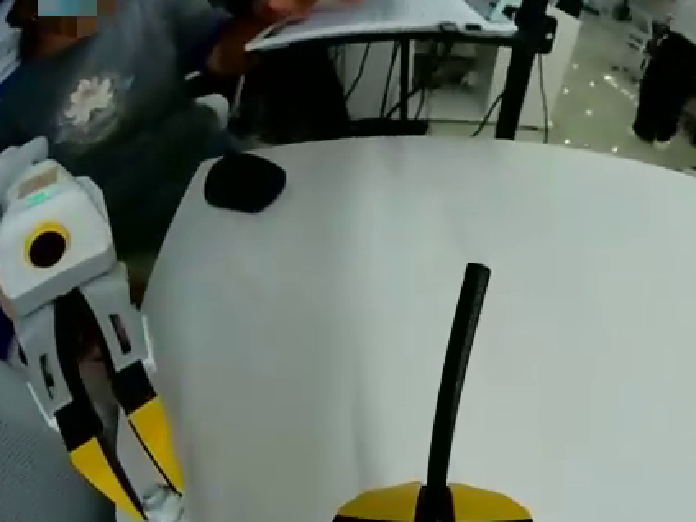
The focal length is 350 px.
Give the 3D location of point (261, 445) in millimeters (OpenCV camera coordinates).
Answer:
(-60, 113, 194)

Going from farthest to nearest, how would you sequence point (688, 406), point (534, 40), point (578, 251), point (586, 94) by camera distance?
point (586, 94), point (534, 40), point (578, 251), point (688, 406)

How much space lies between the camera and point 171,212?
57.5cm

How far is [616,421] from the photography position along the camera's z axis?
16.6 centimetres

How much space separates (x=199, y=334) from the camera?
0.818 ft

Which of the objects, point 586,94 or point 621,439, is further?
point 586,94

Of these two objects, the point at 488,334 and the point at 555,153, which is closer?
the point at 488,334

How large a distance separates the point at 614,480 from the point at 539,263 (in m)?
0.183

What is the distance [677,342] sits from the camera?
0.190 m

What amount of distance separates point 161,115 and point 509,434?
0.649 meters

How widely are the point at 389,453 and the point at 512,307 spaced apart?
0.138 metres

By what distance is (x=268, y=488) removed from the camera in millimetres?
176

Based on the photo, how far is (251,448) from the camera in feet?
0.632

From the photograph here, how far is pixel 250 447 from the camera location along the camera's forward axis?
19.3 cm

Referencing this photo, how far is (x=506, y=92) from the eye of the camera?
0.447 metres

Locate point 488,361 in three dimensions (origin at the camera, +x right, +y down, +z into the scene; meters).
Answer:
(0.093, 0.067, 0.210)

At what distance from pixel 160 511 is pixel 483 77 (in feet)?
6.711

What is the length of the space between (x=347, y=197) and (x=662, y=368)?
12.43 inches

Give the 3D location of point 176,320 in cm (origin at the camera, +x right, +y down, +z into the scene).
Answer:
(-14.4, 4.3, 25.9)

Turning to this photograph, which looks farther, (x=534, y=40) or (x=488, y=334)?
(x=534, y=40)

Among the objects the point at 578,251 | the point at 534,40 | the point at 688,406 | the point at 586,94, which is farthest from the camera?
the point at 586,94

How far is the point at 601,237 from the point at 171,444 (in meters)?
0.374

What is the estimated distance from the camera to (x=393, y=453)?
0.596 ft
